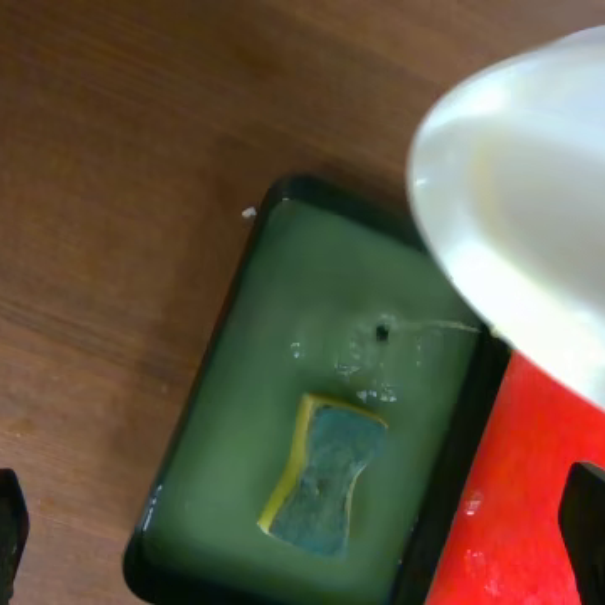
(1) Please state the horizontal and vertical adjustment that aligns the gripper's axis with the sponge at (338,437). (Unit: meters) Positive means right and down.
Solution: 0.026, 0.156
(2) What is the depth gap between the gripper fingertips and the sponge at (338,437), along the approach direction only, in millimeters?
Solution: 202
